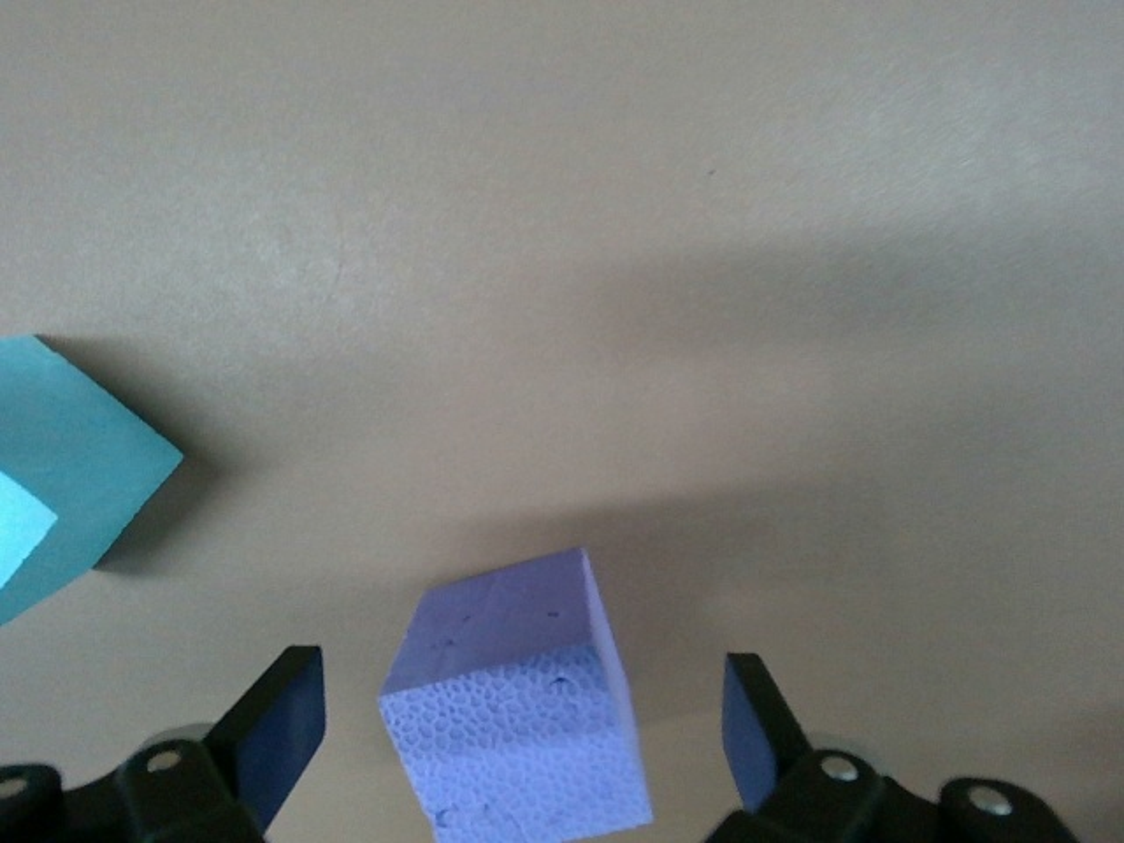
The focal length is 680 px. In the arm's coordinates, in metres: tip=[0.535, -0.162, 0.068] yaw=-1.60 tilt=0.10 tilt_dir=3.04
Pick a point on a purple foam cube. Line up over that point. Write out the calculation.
Purple foam cube: at (518, 701)
Where the gripper would land: (530, 636)
Gap right in the picture ~ -0.003 m
Gap up in the picture ~ -0.014 m
Picture right, in the arm's axes = (cos(yaw), sin(yaw)) = (cos(-1.60), sin(-1.60)) = (-0.029, -1.000)
Picture up, in the arm's axes = (-sin(yaw), cos(yaw)) = (1.000, -0.029)
Move = gap right * picture right + gap up * picture up = -0.003 * (-0.029, -1.000) + (-0.014) * (1.000, -0.029) = (-0.014, 0.003) m
New position = tip + move = (0.535, -0.162) + (-0.014, 0.003) = (0.521, -0.159) m
Distance to move = sqrt((-0.014)**2 + 0.003**2) = 0.014 m
Lined up before moving (within 0.02 m)? 0.014 < 0.02, so yes
